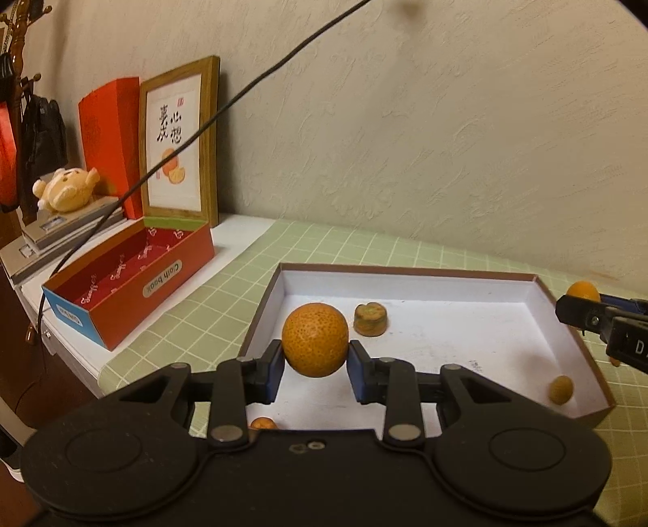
Pixel <357, 148> — depth, in meters? Leave out the unit. 0.477
How far from the camera would you say pixel <248, 336> is, in meters? Leave out the unit. 0.257
How far does pixel <203, 406> lie from the point of view of this shot, in meters? Leave out the unit. 0.228
How far from pixel <357, 148> is pixel <441, 33>, in meters? Leave out the unit. 0.251
